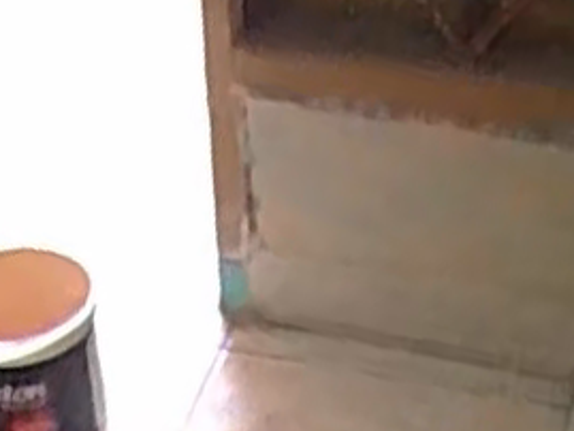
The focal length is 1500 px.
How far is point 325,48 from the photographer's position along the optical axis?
5.004ft

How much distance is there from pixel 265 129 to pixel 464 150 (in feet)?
0.69

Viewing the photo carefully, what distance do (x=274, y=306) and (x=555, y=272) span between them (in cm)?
33.0

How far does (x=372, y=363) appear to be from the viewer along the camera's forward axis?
1.72 meters

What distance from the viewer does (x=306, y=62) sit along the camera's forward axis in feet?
5.05

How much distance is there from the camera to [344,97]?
154.0 cm

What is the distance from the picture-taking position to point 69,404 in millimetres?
1474

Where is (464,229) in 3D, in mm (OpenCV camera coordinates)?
(183, 14, 1590)

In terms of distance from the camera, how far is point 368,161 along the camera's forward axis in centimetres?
157.3

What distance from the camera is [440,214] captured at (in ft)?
5.21

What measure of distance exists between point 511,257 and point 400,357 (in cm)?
19.6

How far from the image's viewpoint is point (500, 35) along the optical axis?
146.6 centimetres

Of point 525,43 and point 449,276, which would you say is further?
point 449,276

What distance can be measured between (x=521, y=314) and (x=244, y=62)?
0.40m

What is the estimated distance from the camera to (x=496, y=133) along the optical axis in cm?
150.1

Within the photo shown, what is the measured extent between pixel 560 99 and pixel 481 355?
0.34 meters

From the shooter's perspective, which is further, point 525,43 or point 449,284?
point 449,284

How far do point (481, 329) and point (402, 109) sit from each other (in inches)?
11.02

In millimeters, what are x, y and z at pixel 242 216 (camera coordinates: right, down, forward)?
(-50, 1, 1669)

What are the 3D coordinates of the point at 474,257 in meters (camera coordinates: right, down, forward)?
(0.195, 0.043, 1.605)

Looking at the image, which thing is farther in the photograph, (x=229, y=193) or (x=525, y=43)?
(x=229, y=193)
